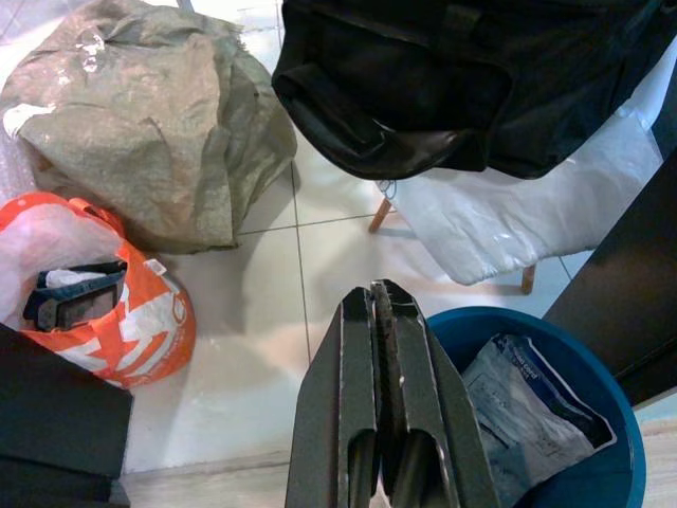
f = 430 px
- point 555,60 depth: 0.425 meters
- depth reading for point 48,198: 0.719 meters
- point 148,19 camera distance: 0.951 meters
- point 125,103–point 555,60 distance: 0.733 meters
